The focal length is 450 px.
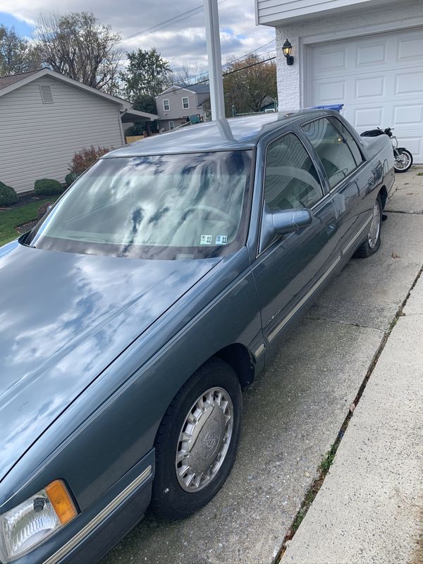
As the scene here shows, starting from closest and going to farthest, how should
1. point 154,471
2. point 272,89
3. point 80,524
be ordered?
point 80,524, point 154,471, point 272,89

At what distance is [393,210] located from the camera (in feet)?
20.7

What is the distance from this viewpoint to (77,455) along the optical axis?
1.50m

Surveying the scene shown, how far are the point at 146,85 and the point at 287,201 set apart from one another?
62.9m

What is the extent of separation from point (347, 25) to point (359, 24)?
229mm

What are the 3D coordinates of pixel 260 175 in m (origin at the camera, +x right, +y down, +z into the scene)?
(0.29, -0.64, 2.71)

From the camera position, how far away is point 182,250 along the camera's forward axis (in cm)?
245

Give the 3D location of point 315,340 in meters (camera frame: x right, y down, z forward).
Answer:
(0.81, 0.45, 3.50)

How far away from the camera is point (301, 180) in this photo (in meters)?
3.18

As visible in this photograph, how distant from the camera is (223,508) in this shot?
219 cm

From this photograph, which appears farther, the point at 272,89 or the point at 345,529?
the point at 272,89

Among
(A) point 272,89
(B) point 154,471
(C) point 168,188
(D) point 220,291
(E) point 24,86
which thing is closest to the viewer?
(B) point 154,471

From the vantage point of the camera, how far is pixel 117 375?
5.50ft

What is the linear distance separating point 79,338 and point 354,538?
1.47m

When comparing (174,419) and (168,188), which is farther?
(168,188)

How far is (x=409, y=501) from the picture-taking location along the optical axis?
2.10m

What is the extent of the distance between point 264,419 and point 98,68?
44.1 m

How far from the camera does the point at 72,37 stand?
3819cm

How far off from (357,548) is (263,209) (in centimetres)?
173

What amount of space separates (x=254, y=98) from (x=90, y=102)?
1168 inches

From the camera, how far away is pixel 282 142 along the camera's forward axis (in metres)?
3.12

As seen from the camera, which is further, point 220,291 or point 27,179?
point 27,179

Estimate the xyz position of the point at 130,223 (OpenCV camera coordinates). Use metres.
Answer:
(-0.50, -0.35, 2.75)
